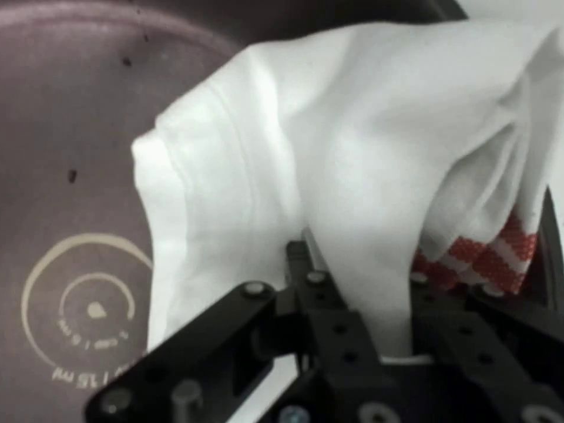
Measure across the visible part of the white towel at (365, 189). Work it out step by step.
True size: about 13.9 cm
Endpoints: (140, 195), (545, 185)
Size in pixels = sqrt((545 - 140)^2 + (195 - 185)^2) = 405 px
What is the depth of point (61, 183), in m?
0.174
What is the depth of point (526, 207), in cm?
13.8
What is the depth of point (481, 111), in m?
0.128
